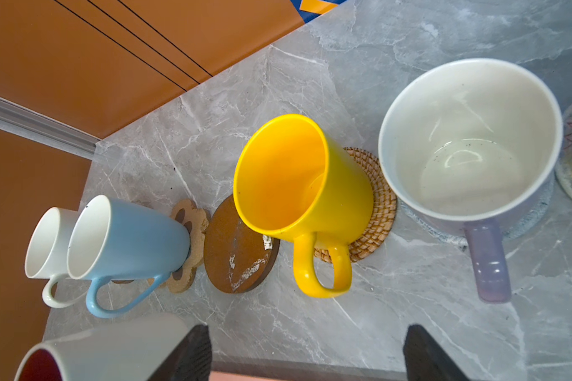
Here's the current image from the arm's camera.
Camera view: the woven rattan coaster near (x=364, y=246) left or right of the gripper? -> Right
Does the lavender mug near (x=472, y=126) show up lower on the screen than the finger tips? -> Nope
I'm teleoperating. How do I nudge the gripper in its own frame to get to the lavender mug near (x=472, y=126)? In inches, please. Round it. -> Right by 5 in, up by 1 in, forward by 5 in
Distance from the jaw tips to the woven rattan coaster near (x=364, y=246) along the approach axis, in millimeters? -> 134 mm
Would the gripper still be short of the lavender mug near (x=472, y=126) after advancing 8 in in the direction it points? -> Nope
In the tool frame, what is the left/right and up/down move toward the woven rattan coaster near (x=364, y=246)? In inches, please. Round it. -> Right by 2 in, down by 3 in
